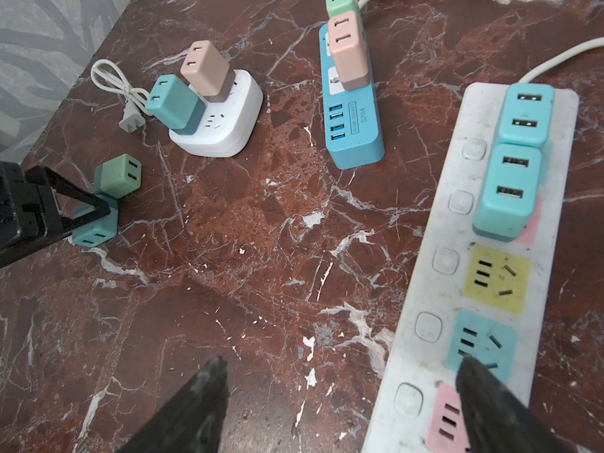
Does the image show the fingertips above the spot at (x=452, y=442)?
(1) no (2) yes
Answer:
2
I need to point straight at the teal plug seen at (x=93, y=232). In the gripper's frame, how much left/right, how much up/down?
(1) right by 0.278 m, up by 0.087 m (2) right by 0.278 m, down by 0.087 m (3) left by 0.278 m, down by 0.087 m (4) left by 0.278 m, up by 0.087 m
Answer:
3
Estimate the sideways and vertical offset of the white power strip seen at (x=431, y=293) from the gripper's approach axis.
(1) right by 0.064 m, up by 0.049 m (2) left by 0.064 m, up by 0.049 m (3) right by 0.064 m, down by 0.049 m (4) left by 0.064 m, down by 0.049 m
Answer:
3
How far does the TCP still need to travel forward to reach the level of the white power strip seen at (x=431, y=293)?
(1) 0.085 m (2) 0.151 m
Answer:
1
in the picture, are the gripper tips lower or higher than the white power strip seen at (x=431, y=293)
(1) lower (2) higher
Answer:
1
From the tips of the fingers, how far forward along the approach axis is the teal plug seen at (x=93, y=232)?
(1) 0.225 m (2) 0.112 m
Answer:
1
